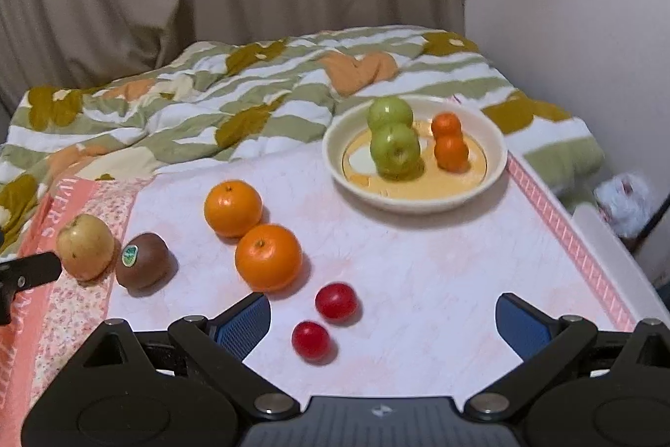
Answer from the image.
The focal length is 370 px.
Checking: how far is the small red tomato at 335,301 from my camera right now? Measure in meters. 0.276 m.
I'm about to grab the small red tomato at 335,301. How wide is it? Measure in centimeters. 3.2 cm.
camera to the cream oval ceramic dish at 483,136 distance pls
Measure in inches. 16.8 in.
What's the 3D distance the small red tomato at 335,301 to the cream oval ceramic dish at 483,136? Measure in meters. 0.270 m.
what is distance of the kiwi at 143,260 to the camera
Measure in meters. 0.292 m.
